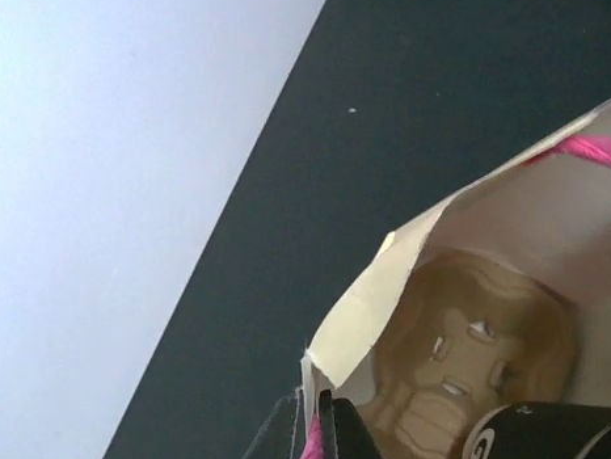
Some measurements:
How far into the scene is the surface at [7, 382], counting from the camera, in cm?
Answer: 57.6 cm
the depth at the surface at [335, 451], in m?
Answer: 0.068 m
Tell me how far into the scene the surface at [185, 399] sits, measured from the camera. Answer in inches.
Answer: 22.8 in
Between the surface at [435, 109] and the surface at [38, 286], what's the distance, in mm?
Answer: 476 mm
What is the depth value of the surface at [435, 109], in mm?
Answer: 518 mm
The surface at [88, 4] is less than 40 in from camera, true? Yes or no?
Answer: yes
